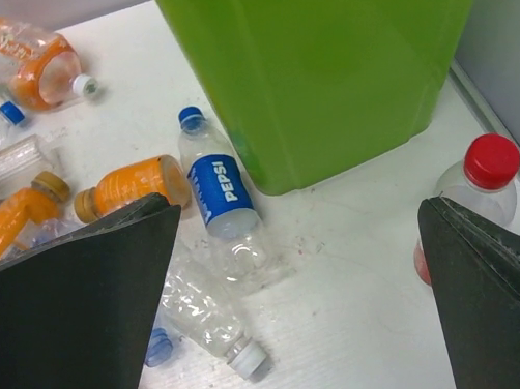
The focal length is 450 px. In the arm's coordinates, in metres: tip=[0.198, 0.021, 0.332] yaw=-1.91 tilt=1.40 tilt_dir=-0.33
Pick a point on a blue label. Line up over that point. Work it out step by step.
Blue label: at (214, 174)
Spot straight below the gripper: (328, 342)
Gap right in the image ≈ -0.114 m
Gap up in the image ≈ 0.161 m
Image right, in the arm's axes = (cos(yaw), sin(yaw)) = (cos(-1.91), sin(-1.91)) = (-0.333, -0.943)
Image up, in the arm's axes = (-sin(yaw), cos(yaw)) = (0.943, -0.333)
Move = gap right · image right + gap up · image up = -0.114 · (-0.333, -0.943) + 0.161 · (0.943, -0.333) = (0.190, 0.054) m
New position = tip + move = (0.198, 0.021) + (0.190, 0.054) = (0.388, 0.075) m
Length of the move = √(0.190² + 0.054²) = 0.198 m
Lined up before the move (within 0.02 m)? 0.198 ≥ 0.02, so no
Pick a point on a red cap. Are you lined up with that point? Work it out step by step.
Red cap: at (492, 161)
Spot straight below the gripper: (328, 342)
Gap right in the image ≈ 0.108 m
Gap up in the image ≈ 0.070 m
Image right, in the arm's axes = (cos(yaw), sin(yaw)) = (cos(-1.91), sin(-1.91)) = (-0.333, -0.943)
Image up, in the arm's axes = (-sin(yaw), cos(yaw)) = (0.943, -0.333)
Move = gap right · image right + gap up · image up = 0.108 · (-0.333, -0.943) + 0.070 · (0.943, -0.333) = (0.030, -0.125) m
New position = tip + move = (0.198, 0.021) + (0.030, -0.125) = (0.228, -0.104) m
Length of the move = √(0.030² + (-0.125)²) = 0.129 m
Lined up (within 0.02 m)? 0.129 ≥ 0.02, so no
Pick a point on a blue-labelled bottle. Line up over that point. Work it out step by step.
Blue-labelled bottle: at (235, 229)
Spot straight below the gripper: (328, 342)
Gap right in the image ≈ -0.088 m
Gap up in the image ≈ 0.100 m
Image right, in the arm's axes = (cos(yaw), sin(yaw)) = (cos(-1.91), sin(-1.91)) = (-0.333, -0.943)
Image up, in the arm's axes = (-sin(yaw), cos(yaw)) = (0.943, -0.333)
Move = gap right · image right + gap up · image up = -0.088 · (-0.333, -0.943) + 0.100 · (0.943, -0.333) = (0.124, 0.050) m
New position = tip + move = (0.198, 0.021) + (0.124, 0.050) = (0.322, 0.071) m
Length of the move = √(0.124² + 0.050²) = 0.134 m
Lined up before the move (within 0.02 m)? 0.134 ≥ 0.02, so no
